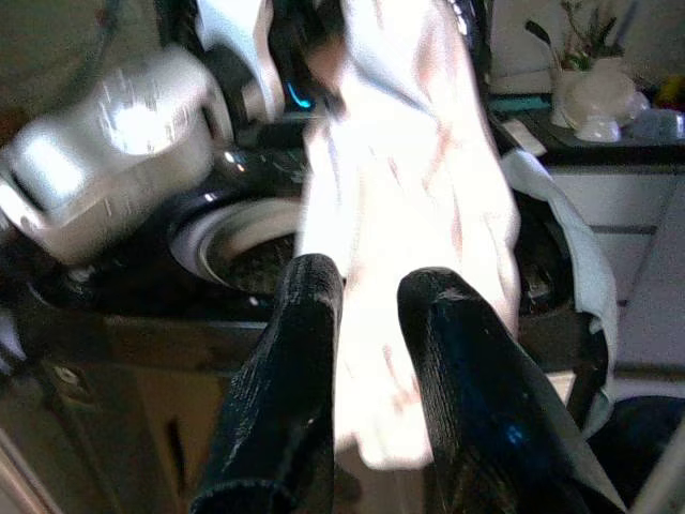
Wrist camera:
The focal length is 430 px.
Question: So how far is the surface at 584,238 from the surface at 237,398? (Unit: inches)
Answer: They're about 17.1 in apart.

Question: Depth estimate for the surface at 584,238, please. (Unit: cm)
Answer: About 41.7 cm from the camera.

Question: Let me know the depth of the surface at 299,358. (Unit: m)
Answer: 0.064 m, roughly.

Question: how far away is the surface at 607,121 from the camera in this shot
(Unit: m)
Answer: Estimated at 1.033 m.

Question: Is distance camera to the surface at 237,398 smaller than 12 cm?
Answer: Yes.

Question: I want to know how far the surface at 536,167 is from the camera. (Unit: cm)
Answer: 52.7 cm from the camera.

